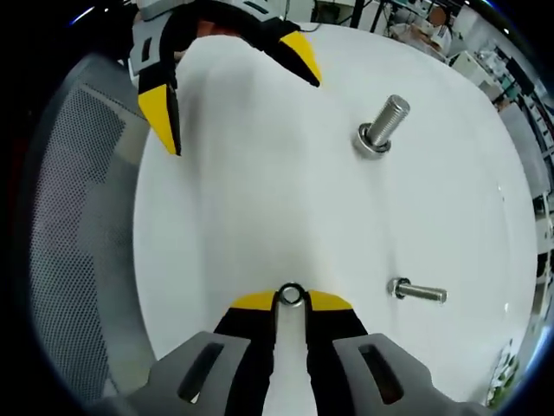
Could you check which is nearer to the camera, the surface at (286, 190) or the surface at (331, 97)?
surface at (286, 190)

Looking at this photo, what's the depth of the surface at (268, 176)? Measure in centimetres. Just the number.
15.0

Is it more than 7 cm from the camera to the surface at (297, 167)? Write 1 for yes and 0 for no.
1

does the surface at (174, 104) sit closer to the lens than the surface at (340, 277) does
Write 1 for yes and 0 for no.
1

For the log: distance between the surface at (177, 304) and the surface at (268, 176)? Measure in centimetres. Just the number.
13.6

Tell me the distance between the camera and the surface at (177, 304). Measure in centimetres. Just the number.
12.3

